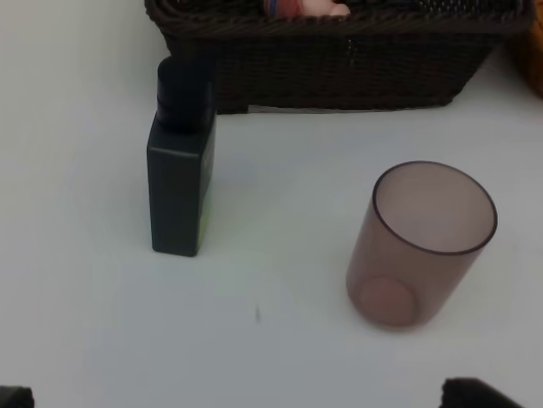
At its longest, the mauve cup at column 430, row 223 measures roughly 10.7 centimetres.
